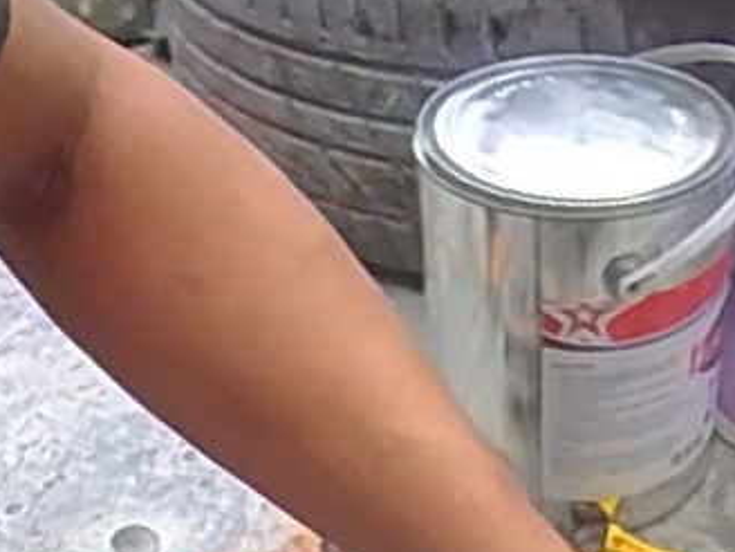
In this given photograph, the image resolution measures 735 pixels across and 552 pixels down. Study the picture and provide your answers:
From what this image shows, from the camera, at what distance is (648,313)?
601 mm

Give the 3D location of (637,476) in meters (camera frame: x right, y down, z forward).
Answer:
(0.144, 0.107, 0.663)

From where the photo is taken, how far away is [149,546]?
0.70m

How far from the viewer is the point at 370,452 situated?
352 mm

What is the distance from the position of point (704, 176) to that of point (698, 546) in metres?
0.21

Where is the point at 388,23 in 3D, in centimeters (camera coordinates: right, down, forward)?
(1.5, -15.0, 78.7)

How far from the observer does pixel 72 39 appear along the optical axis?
377 millimetres

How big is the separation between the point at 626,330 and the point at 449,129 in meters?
0.14

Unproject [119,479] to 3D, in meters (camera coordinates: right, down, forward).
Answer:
(-0.143, 0.119, 0.759)

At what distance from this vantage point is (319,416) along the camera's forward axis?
0.36 m

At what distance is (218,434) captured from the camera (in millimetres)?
393

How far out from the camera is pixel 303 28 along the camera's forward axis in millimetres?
819

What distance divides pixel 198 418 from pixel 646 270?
0.26 meters

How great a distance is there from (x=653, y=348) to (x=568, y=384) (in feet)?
0.15

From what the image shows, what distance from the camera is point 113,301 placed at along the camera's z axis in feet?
1.26

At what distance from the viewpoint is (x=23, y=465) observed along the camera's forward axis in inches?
30.76
